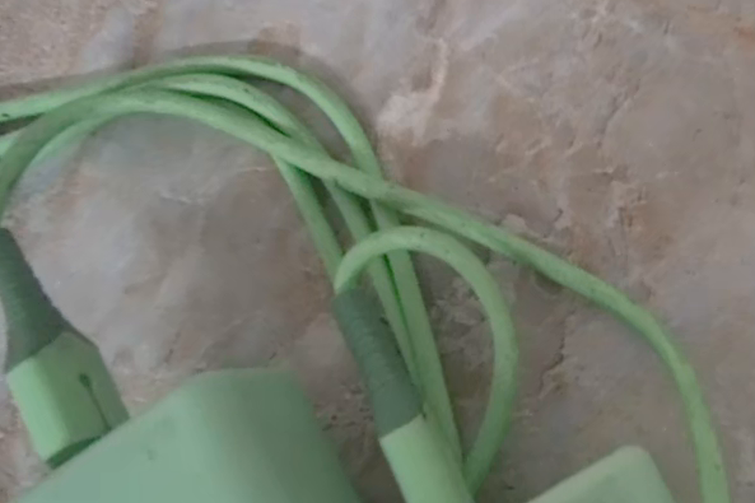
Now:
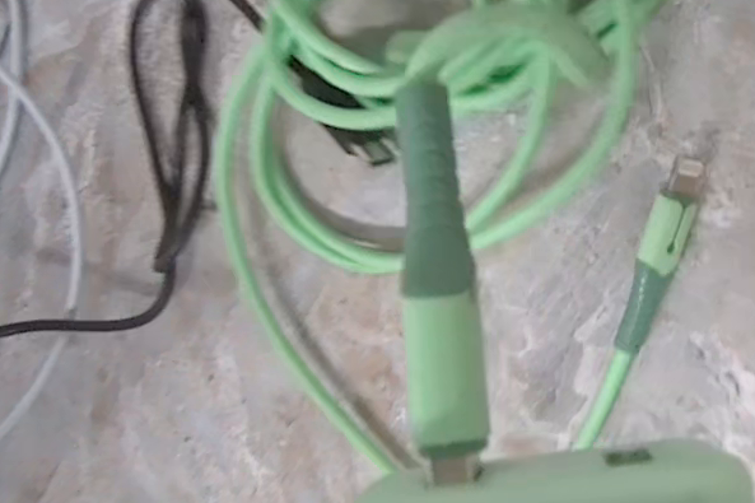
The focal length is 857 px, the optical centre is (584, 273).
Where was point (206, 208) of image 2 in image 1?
out of view
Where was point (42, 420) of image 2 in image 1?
out of view
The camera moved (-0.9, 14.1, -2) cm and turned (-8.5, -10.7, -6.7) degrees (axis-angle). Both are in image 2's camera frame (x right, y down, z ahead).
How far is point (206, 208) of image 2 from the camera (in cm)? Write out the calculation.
Match in image 1: out of view, so can't triangulate
Estimated depth ≈ 22.9 cm
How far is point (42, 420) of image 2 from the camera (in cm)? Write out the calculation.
Match in image 1: out of view, so can't triangulate
Estimated depth ≈ 26.3 cm
